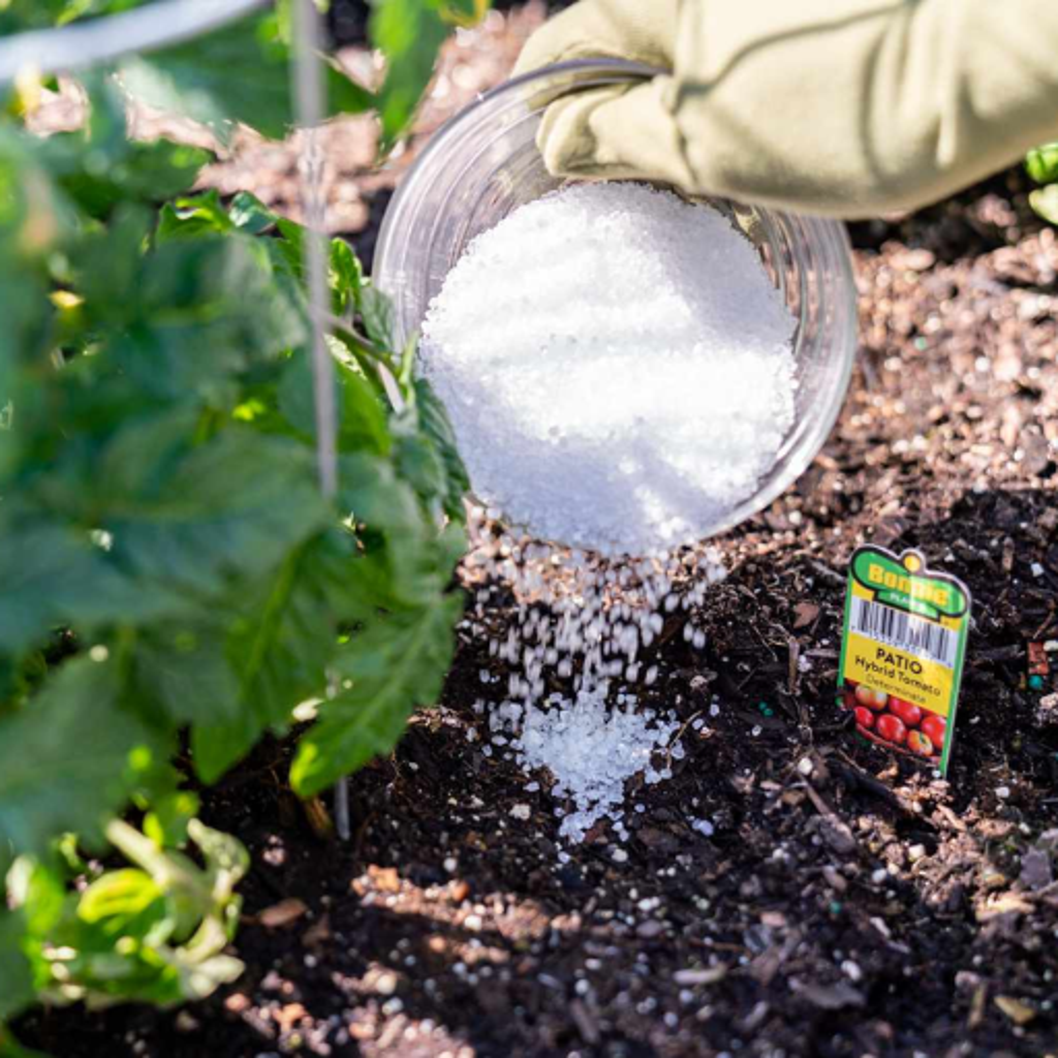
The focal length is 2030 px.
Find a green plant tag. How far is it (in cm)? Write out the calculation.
Pixel: (904, 651)
Opposite edges: (891, 552), (914, 755)
Apparent span = √((914 − 891)² + (755 − 552)²) = 204 px
True span ≈ 6.2 cm
Depth = focal length × true span / apparent span = 2030 × 6.2 / 204 = 61.7 cm
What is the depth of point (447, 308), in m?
0.66
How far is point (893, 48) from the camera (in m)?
0.55
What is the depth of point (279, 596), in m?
0.51
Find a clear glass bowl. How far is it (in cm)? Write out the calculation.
Pixel: (519, 176)
Opposite edges: (420, 156), (854, 354)
Apparent span = √((854 − 420)² + (354 − 156)²) = 477 px
True span ≈ 15.7 cm
Depth = focal length × true span / apparent span = 2030 × 15.7 / 477 = 66.8 cm
